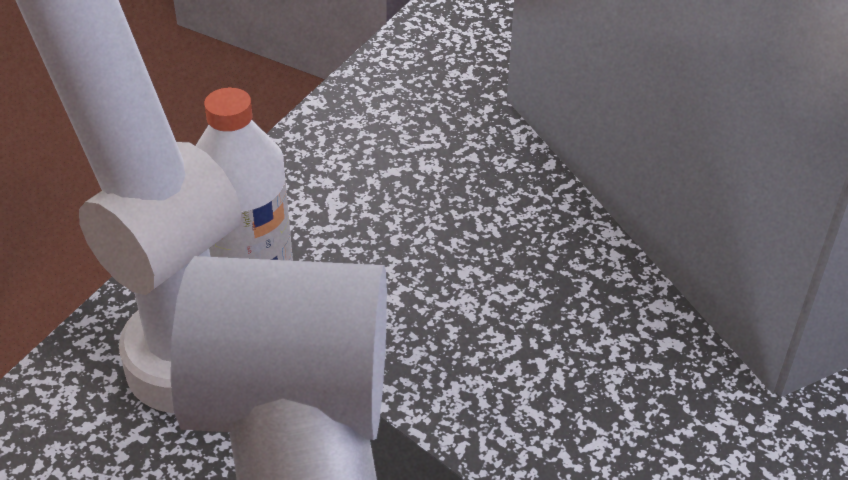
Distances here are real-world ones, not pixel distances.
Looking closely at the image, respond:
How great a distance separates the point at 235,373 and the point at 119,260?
388 millimetres

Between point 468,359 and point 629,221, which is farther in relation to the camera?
point 629,221

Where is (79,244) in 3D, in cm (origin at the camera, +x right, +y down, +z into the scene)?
(-61.6, 0.8, 215.2)

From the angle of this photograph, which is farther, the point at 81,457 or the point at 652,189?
the point at 652,189

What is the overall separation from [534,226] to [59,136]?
1643 millimetres

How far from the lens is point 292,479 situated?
0.36 m

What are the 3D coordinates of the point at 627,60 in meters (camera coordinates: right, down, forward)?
(0.146, -0.129, 0.866)

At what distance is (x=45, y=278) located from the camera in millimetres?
2090

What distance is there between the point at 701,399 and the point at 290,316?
1.717ft

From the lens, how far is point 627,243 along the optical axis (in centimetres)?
93.7

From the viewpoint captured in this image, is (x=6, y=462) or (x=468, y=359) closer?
(x=6, y=462)

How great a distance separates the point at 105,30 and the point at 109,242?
13.3cm

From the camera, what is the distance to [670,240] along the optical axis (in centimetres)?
89.0

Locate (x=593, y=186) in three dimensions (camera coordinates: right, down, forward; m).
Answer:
(0.137, -0.043, 0.971)

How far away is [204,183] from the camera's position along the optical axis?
2.387 ft

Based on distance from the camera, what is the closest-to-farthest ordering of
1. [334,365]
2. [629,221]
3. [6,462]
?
[334,365] → [6,462] → [629,221]

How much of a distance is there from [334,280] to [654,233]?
570 mm

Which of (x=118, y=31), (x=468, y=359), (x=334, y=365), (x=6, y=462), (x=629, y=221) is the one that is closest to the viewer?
(x=334, y=365)

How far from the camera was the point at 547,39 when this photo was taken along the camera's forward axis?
0.96m

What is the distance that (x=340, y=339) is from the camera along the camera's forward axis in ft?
1.19

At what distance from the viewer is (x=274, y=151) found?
81.6cm

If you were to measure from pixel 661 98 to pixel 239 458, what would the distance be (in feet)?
1.78

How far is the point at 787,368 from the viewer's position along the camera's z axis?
0.81 meters
